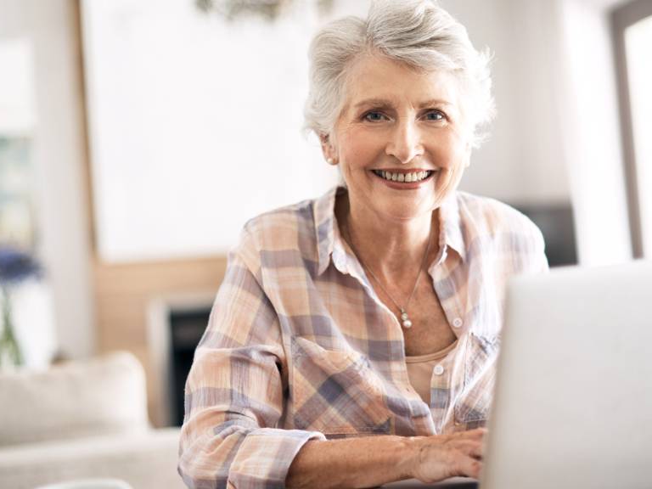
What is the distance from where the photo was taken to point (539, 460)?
28.2 inches

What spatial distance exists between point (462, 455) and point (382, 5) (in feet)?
2.19

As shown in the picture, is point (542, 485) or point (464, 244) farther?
point (464, 244)

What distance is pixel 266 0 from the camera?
4310 mm

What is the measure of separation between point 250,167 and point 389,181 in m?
3.22

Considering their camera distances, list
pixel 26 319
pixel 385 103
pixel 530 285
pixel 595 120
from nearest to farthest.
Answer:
pixel 530 285, pixel 385 103, pixel 595 120, pixel 26 319

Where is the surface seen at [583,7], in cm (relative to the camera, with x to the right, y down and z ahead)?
(125, -115, 388)

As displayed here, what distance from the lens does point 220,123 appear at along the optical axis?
14.1 ft

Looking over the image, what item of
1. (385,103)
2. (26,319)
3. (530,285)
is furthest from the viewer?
(26,319)

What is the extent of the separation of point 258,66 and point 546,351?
12.5 ft

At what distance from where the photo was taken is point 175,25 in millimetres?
4259

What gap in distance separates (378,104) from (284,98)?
3.27 metres

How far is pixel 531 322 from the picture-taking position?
69 cm

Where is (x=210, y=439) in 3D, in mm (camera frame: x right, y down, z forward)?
(-143, 242, 993)

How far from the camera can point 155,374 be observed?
13.8 ft

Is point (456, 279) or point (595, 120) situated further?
point (595, 120)

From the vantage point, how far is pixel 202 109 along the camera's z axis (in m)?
4.30

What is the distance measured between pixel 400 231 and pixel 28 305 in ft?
17.7

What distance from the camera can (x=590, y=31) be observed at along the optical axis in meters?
3.88

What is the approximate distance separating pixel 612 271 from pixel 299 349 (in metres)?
0.52

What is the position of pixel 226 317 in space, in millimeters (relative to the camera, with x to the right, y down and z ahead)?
(-137, 100, 1101)

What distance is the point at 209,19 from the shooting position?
4.29 m

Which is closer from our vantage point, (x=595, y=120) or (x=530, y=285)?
(x=530, y=285)
